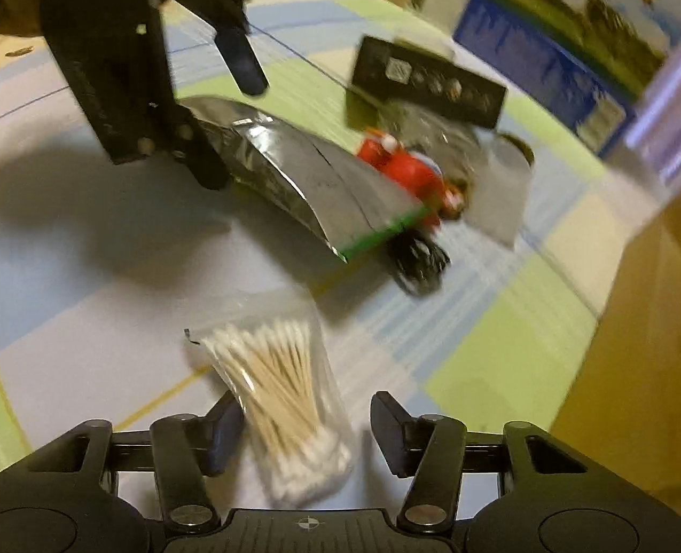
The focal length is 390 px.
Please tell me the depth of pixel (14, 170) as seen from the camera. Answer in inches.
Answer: Looks like 8.0 in.
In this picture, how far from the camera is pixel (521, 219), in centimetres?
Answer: Somewhere near 29.7 cm.
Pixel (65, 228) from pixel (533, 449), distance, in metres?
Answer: They're about 0.242 m apart.
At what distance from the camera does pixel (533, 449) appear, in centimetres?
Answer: Depth: 7.8 cm.
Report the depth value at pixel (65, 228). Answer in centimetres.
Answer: Depth: 19.2 cm.
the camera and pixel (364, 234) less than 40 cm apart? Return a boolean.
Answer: true
